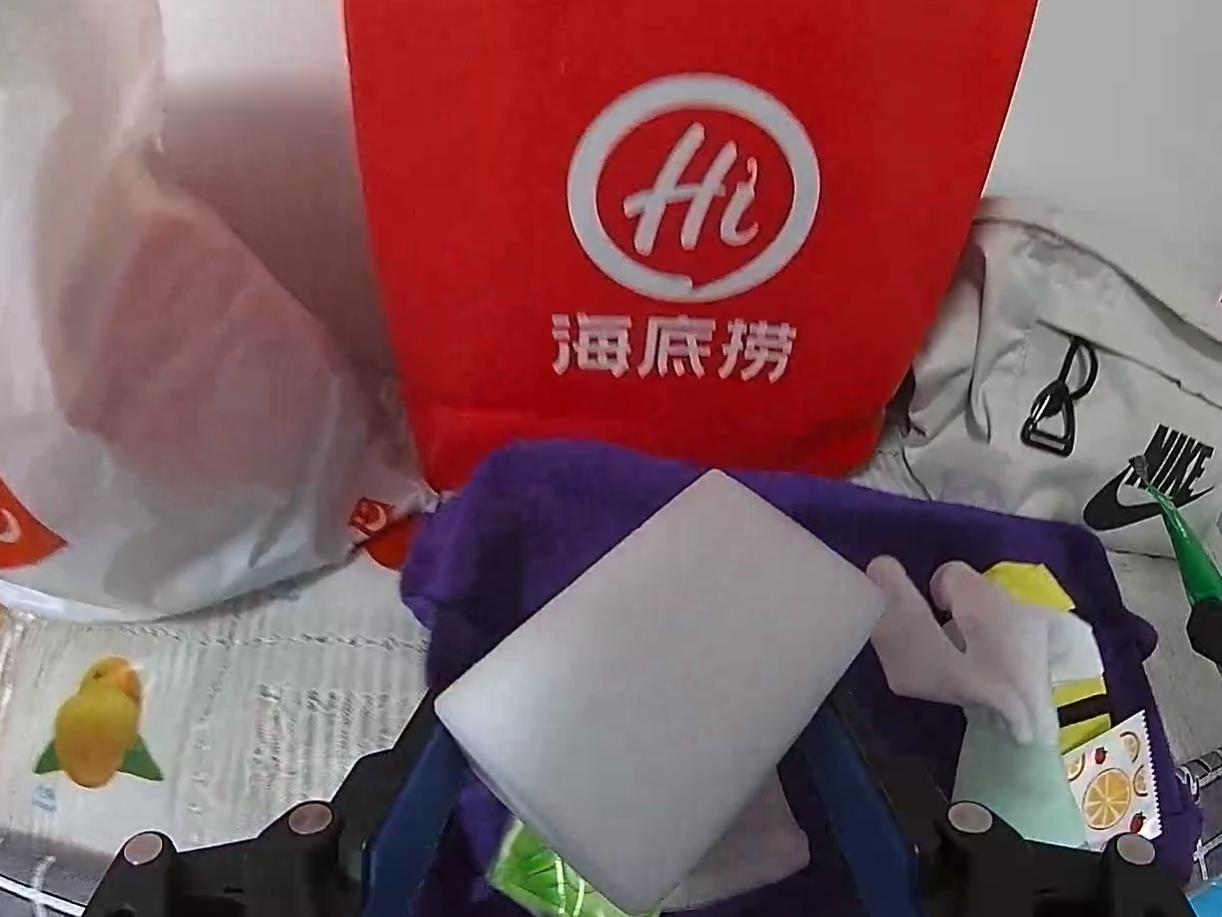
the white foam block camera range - 10.0cm
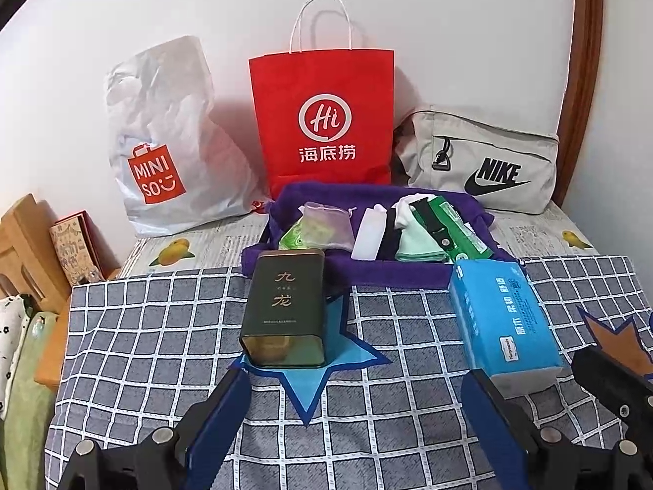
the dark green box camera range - 28.7cm
